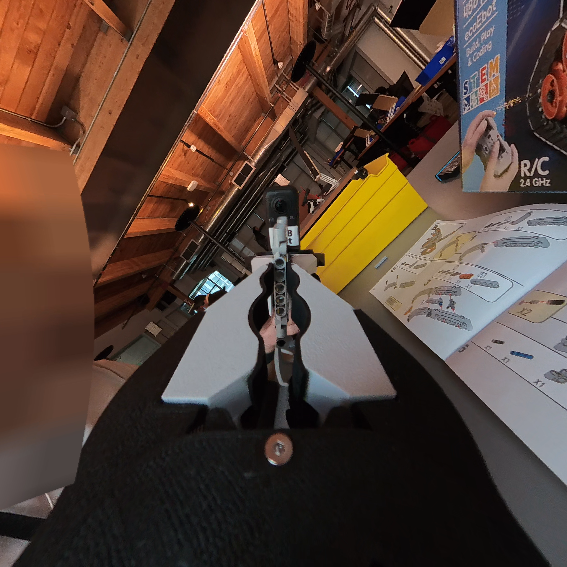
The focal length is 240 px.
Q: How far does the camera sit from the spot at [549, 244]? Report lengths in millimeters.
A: Roughly 148 mm from the viewpoint.
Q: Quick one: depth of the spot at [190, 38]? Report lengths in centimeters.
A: Roughly 230.3 cm.
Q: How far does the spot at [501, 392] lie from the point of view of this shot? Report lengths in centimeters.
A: The spot at [501, 392] sits about 11.9 cm away.
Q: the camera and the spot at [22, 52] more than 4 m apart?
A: no
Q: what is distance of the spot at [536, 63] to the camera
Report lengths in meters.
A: It's roughly 0.135 m from the lens.
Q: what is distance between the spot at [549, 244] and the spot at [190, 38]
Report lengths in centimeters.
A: approx 335.7 cm
